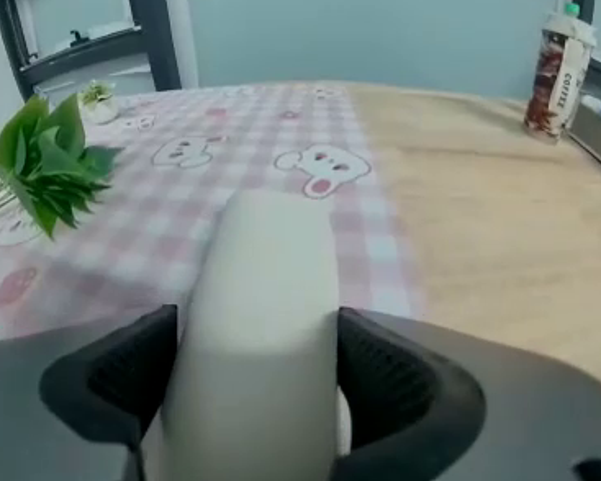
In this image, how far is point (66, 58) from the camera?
0.600 metres

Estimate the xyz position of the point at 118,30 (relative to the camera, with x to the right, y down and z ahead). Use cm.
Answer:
(-70.6, -79.7, 58.2)

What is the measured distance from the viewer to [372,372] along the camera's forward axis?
7.9cm

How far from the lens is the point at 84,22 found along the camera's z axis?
52.9 cm

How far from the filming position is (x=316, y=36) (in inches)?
26.21

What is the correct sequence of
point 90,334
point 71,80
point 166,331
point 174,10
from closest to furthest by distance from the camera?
1. point 90,334
2. point 166,331
3. point 174,10
4. point 71,80

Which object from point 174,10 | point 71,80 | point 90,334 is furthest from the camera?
point 71,80

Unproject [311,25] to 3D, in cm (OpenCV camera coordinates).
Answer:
(6.1, -71.1, 63.6)

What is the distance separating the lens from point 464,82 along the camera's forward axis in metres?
0.752

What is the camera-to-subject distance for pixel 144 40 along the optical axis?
0.587 meters

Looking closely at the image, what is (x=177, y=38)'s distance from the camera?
2.125 feet

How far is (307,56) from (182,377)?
0.944 meters

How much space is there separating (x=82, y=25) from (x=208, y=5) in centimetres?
61.1

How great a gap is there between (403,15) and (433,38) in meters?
0.137

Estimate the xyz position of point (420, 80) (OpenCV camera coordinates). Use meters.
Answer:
(0.468, -0.566, 0.766)

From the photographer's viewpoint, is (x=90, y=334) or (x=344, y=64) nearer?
(x=90, y=334)

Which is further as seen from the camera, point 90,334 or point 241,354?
point 241,354

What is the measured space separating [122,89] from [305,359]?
3.980 feet

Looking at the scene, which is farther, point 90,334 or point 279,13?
point 279,13

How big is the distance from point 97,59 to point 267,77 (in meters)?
0.744

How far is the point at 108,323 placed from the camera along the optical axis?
0.220 feet

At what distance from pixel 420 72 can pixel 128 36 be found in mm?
1112

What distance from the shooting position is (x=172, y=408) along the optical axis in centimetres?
7.6
